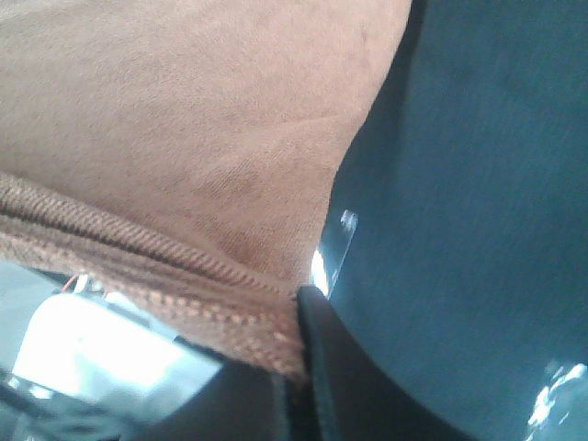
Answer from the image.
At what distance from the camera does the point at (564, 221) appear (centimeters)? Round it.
Roughly 35 cm.
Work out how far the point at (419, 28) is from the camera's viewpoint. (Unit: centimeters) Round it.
Roughly 37 cm.
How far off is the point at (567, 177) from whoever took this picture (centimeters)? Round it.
Roughly 35 cm.
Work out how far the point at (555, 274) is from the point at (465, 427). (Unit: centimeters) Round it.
Roughly 14 cm.
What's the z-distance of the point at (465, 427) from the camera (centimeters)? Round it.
Roughly 36 cm.
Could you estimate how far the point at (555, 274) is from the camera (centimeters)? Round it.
Roughly 35 cm.
